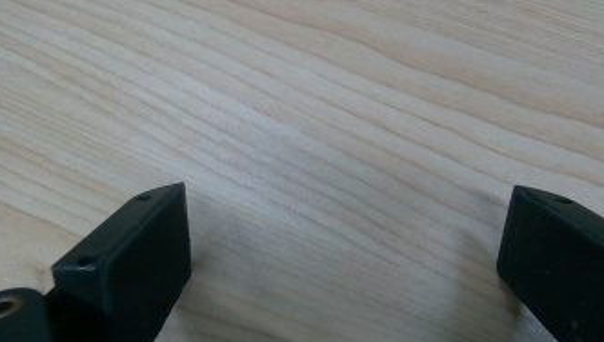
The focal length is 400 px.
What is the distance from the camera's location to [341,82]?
0.132 m

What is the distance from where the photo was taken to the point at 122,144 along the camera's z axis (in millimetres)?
120

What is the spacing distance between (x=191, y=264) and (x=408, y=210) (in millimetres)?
60

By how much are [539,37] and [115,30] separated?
0.153 meters

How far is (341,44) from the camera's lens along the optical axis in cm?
14.1

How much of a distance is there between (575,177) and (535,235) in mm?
49

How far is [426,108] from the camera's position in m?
0.126

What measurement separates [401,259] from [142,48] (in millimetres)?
112

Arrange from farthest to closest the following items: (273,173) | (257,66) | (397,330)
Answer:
(257,66) > (273,173) > (397,330)

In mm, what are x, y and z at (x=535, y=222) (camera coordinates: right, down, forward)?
(46, 10, 77)

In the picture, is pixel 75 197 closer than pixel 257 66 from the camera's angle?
Yes

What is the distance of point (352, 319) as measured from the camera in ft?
0.306

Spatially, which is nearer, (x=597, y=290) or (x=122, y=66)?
(x=597, y=290)

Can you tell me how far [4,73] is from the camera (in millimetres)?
135

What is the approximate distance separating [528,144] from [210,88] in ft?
0.331

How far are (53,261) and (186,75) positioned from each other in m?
0.069

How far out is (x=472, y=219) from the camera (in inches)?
4.18

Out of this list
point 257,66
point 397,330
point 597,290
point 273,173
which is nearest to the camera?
point 597,290

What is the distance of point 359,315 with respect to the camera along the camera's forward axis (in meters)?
0.094

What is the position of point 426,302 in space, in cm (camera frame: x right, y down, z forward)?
(3.1, 3.2, 9.5)

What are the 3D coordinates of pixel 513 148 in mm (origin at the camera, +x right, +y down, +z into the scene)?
(63, -7, 118)

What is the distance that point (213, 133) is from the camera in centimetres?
12.2

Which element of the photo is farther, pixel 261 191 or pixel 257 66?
pixel 257 66
